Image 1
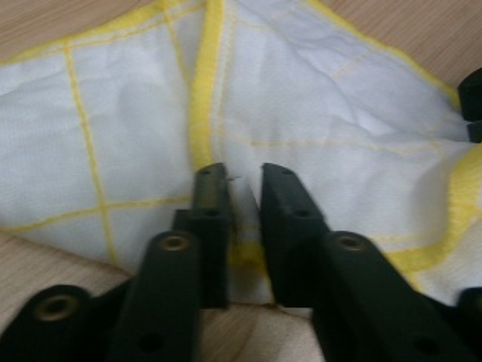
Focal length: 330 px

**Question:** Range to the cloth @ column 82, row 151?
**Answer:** 10.4 cm

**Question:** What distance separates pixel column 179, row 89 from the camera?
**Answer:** 12.7 cm

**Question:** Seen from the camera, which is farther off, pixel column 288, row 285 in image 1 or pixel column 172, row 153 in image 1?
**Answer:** pixel column 172, row 153 in image 1

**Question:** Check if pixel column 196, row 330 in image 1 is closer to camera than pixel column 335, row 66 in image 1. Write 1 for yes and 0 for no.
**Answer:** 1

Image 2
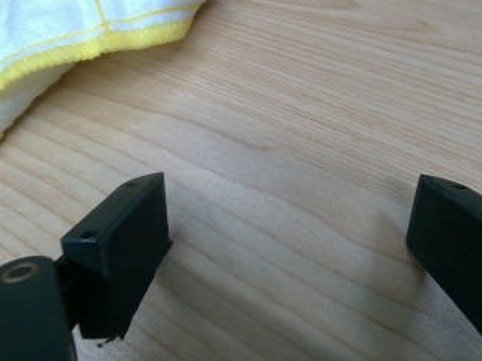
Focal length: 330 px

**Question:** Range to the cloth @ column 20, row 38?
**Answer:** 11.6 cm

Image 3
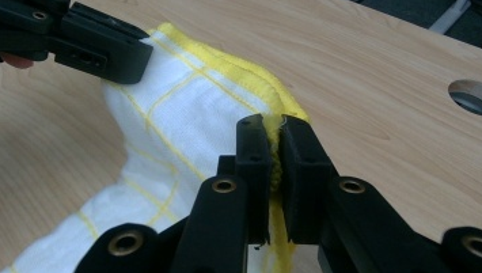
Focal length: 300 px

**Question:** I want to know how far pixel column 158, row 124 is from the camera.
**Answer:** 12.3 cm

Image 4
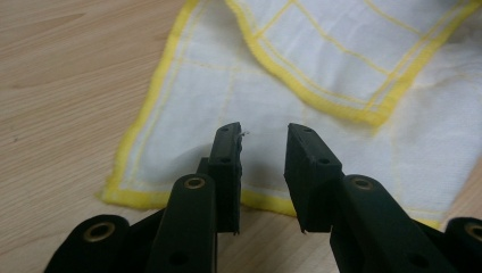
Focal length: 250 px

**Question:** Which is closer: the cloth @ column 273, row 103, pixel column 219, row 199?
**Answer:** pixel column 219, row 199

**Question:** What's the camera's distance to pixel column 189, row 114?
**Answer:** 14.6 cm

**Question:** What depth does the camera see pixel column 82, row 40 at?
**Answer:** 17.4 cm

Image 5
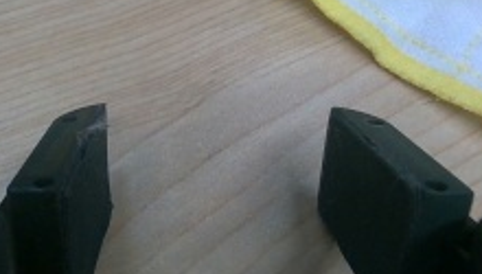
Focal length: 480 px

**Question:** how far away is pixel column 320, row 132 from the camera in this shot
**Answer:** 12.1 cm

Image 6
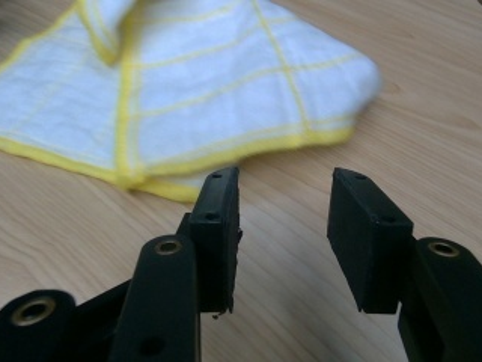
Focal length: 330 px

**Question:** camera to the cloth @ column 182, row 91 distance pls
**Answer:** 18.5 cm

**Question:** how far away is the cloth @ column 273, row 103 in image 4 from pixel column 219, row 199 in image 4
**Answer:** 8.7 cm

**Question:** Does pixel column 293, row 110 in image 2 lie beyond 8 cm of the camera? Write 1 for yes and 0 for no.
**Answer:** 1

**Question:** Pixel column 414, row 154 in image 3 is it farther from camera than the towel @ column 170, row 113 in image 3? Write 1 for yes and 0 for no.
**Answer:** 1

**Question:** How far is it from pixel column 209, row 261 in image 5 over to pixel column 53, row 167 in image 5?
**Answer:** 4.5 cm

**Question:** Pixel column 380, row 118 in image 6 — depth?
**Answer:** 19.2 cm

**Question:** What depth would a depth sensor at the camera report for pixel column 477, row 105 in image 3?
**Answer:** 29.1 cm

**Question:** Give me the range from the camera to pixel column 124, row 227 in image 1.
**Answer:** 10.1 cm

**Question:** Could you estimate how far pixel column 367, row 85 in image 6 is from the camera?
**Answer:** 17.5 cm

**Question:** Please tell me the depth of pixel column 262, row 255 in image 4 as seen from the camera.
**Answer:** 11.0 cm

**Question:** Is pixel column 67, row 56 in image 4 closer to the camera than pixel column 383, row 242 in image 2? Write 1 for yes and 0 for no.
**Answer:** 0

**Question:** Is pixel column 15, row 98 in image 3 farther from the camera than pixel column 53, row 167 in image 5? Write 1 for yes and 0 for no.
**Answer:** 1

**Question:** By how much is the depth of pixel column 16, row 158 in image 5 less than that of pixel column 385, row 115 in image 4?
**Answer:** 4.2 cm

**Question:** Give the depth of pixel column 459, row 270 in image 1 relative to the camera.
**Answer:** 8.2 cm

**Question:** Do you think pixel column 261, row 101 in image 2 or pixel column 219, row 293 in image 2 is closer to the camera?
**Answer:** pixel column 219, row 293 in image 2

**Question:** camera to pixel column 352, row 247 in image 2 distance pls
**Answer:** 10.0 cm

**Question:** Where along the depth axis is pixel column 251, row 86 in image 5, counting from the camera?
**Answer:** 12.5 cm

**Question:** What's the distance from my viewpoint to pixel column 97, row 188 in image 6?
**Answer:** 16.4 cm

